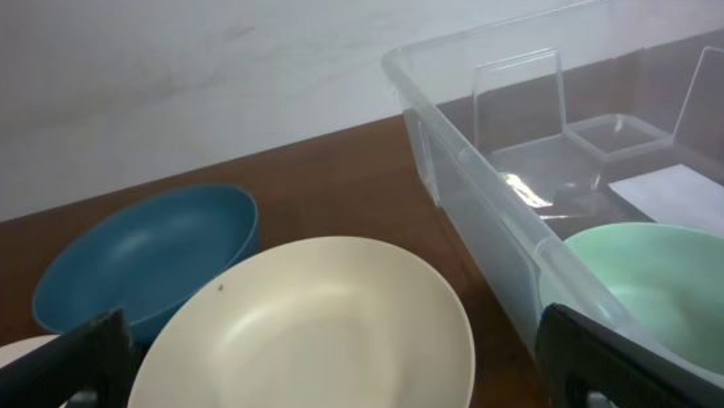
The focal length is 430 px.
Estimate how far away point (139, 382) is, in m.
0.247
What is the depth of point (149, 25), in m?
0.522
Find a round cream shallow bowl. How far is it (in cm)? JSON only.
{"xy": [326, 330], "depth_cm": 31.3}
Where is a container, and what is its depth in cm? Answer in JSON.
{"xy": [587, 94], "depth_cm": 46.2}
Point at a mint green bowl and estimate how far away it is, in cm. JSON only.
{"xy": [676, 272], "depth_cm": 25.2}
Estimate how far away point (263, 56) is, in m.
0.559
